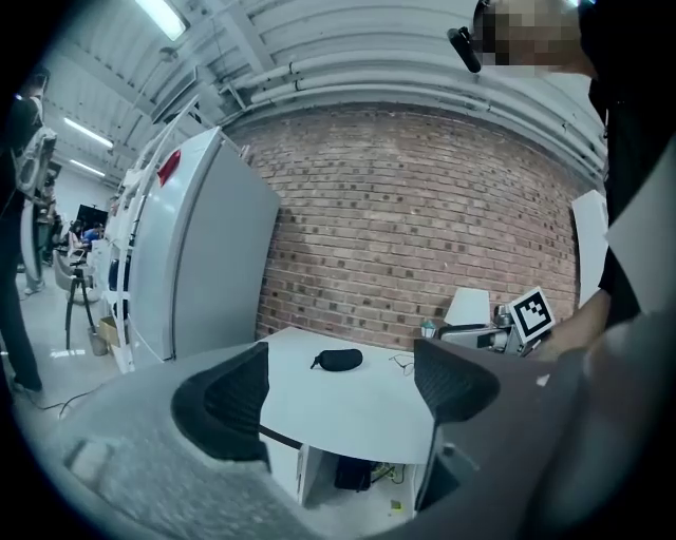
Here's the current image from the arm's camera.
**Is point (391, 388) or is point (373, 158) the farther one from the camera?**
Point (373, 158) sits farther back.

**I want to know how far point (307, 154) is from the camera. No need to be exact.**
That's 101 cm.

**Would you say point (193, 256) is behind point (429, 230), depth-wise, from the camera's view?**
No.

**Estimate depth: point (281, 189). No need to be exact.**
That's 101 cm.

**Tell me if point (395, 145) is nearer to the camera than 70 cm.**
No.

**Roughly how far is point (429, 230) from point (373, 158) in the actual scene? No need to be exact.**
~58 cm

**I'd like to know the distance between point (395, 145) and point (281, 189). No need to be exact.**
That's roughly 84 cm.

